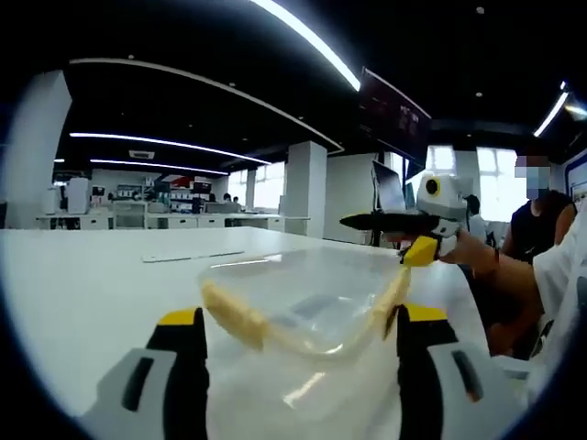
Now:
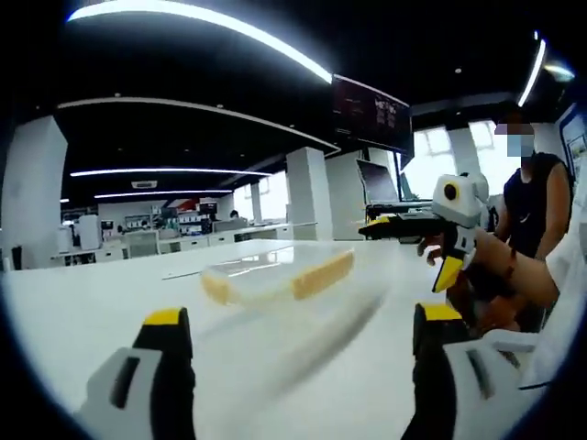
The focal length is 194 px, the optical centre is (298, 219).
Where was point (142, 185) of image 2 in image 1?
[139, 155]
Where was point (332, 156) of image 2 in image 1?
[334, 155]
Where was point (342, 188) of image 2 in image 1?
[340, 188]
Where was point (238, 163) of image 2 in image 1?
[239, 147]
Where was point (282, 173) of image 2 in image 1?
[282, 164]
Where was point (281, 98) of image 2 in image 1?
[295, 88]
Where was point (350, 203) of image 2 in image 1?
[347, 204]
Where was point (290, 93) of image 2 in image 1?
[305, 85]
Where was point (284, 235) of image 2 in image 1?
[275, 226]
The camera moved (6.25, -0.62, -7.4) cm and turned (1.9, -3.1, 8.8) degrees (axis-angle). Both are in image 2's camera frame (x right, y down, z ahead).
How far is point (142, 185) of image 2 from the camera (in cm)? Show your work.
In image 1: (139, 155)
Lens distortion: too large to triangulate
Depth by eye ~ 470.2 cm
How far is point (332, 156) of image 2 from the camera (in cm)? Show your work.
In image 1: (334, 155)
Lens distortion: small
Corrected for the turn = (334, 155) rotated by (-1.9, 3.1, -8.8) degrees = (335, 156)
Disparity in x = 335 - 332 = 3 px, too small to triangulate
Depth by eye ~ 522.2 cm
